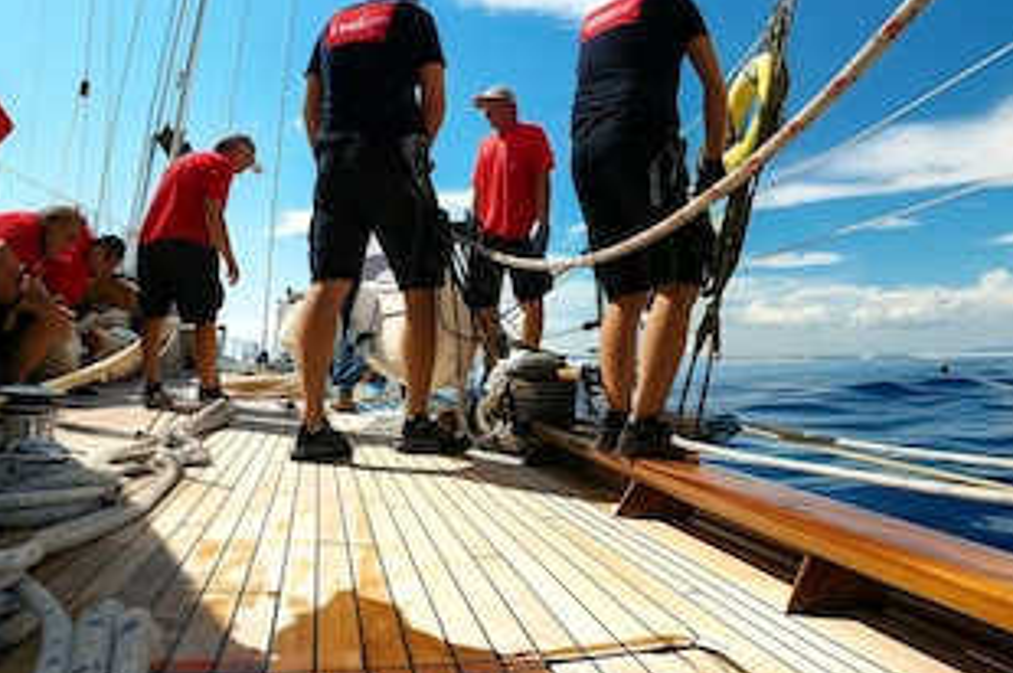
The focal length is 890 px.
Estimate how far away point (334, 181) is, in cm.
346.0
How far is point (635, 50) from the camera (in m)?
3.095
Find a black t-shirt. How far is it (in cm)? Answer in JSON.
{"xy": [635, 63], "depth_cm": 309.1}
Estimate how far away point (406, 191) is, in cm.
346.4
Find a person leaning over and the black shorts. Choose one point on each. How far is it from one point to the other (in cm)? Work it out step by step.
Person leaning over: pixel (645, 197), depth ≈ 305.9 cm
Black shorts: pixel (635, 210), depth ≈ 306.2 cm
Gap in the image plane ≈ 5.6 cm
Depth gap = 306.2 − 305.9 = 0.3 cm
Straight-line distance = √(gap in the image plane² + depth gap²) = √(5.6² + 0.3²) = 5.6 cm
